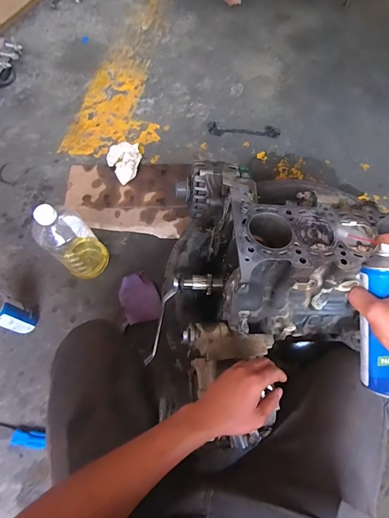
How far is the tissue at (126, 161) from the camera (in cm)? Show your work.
Edges: (123, 141), (123, 185)
Physical size: about 13.9 cm
Size in the image = 185 - 141 = 44 px
Focal length: about 320 px
Distance from the camera = focal length * physical size / size in the image = 320 * 13.9 / 44 = 101.1 cm
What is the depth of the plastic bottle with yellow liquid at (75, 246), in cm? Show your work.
Edges: (34, 208), (104, 270)
Physical size: about 22.7 cm
Size in the image = sqrt((104 - 34)^2 + (270 - 208)^2) = 94 px
Distance from the camera = focal length * physical size / size in the image = 320 * 22.7 / 94 = 77.3 cm
